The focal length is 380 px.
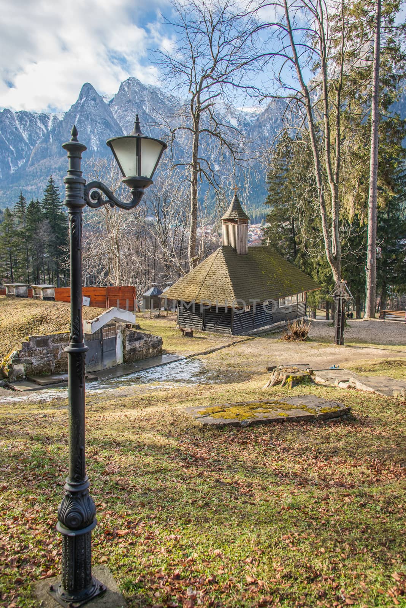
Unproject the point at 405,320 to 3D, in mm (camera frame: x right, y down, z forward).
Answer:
(14221, 1186, 26984)

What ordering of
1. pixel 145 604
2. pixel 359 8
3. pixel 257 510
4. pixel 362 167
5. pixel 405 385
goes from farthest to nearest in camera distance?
pixel 362 167, pixel 359 8, pixel 405 385, pixel 257 510, pixel 145 604

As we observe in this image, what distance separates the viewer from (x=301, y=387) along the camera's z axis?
8.99m

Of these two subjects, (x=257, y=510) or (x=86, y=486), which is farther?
(x=257, y=510)

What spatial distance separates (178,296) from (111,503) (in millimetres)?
17970

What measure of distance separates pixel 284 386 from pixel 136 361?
7.60 metres

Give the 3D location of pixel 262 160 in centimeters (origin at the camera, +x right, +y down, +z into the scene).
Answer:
(267, -646, 1738)

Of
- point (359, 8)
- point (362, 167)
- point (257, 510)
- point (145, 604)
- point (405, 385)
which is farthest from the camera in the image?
point (362, 167)

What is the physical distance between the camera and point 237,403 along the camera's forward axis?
24.8 feet

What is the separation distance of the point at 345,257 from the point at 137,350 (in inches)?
962

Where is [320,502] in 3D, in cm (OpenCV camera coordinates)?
(131, 221, 429)

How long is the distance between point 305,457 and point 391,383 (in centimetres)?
465

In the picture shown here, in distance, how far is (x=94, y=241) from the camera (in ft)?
113

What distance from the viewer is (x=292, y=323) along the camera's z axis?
2327cm

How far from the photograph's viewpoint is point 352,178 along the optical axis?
19.4 m

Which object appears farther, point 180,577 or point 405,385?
point 405,385

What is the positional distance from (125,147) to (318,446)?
15.8ft

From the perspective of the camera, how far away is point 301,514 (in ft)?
13.3

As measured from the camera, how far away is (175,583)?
312 cm

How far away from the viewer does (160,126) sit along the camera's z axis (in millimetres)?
22234

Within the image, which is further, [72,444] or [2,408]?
[2,408]

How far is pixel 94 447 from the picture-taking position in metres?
5.71

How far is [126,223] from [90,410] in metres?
27.1
